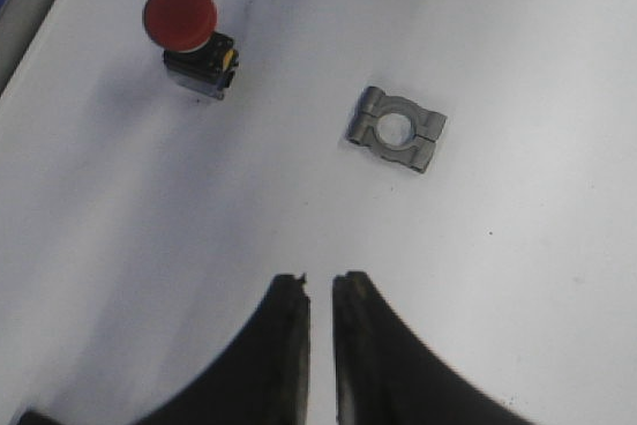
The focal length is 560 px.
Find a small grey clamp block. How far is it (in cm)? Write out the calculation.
Pixel: (416, 153)
Endpoints: (356, 113), (434, 144)
Size in pixels = √((434 − 356)² + (144 − 113)²) = 84 px
True size ≈ 5.2 cm
Depth = focal length × true size / size in pixels = 560 × 5.2 / 84 = 34.7 cm
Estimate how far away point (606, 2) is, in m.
0.378
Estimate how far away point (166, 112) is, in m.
0.365
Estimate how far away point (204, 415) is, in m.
0.065
